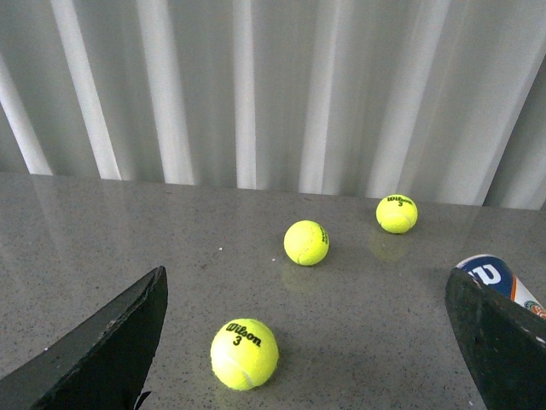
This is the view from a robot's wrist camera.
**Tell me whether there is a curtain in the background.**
Yes, a pale curtain hangs behind the table.

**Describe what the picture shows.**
Three yellow tennis balls and a blue, white and orange can sit on a dark speckled surface in front of a pale curtain, with two dark gripper fingers at the edges.

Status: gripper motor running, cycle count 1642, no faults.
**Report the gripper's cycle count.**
1642 cycles

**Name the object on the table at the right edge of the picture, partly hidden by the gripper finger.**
a blue, white and orange can

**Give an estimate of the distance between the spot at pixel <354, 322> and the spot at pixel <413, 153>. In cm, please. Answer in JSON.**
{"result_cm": 38.0}

